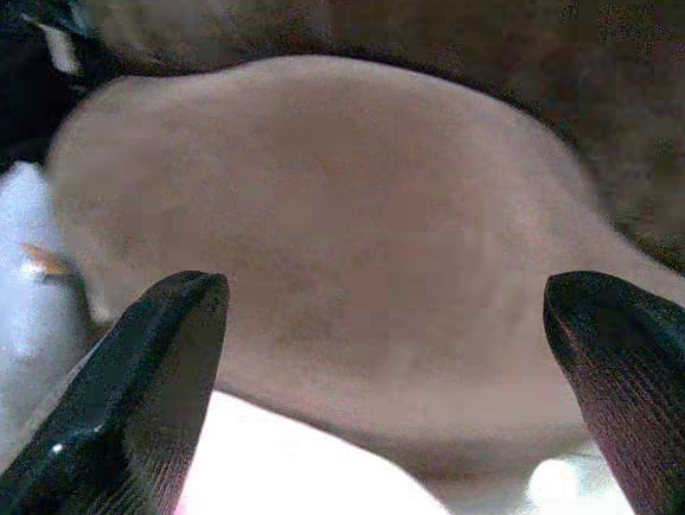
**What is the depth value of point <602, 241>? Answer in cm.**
48.6

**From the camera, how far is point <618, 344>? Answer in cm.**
7.7

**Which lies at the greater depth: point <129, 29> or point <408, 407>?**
point <129, 29>

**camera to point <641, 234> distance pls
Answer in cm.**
47.5

